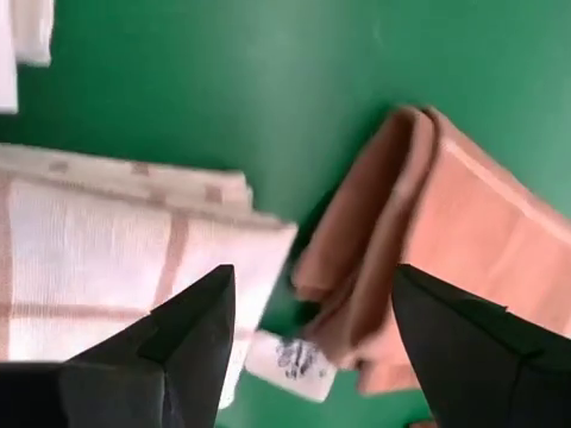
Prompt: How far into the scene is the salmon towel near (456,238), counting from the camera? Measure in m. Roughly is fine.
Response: about 0.19 metres

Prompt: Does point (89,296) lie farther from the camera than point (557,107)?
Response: no

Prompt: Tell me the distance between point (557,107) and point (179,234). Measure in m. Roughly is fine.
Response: about 0.23 metres

